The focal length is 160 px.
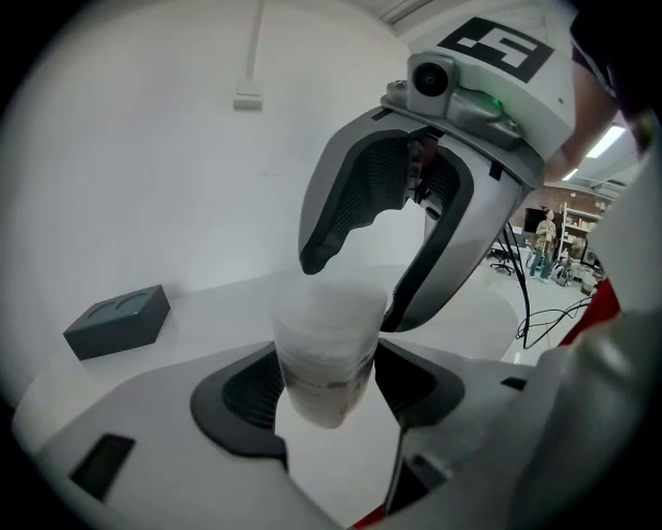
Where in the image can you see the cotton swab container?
(325, 357)

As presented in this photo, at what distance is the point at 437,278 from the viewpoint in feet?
0.210

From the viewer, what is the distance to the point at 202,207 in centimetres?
35.1

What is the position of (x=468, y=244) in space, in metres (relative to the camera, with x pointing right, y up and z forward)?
(0.065, 0.009, 0.060)

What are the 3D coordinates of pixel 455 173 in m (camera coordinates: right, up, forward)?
(0.071, 0.052, 0.068)

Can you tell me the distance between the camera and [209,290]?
1.290ft

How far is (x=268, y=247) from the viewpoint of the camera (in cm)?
47.9

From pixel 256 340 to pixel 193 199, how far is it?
41.3 cm

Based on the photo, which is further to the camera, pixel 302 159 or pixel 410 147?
pixel 302 159

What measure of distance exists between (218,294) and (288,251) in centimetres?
25.3

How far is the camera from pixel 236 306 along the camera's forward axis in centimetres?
31.9

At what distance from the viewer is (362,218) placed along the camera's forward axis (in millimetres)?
118

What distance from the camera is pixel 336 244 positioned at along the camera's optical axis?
0.350 ft

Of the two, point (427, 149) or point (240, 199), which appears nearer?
point (427, 149)

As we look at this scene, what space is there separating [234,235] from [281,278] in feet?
0.639

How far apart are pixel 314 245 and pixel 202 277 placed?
480mm

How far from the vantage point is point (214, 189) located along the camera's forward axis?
1.173ft
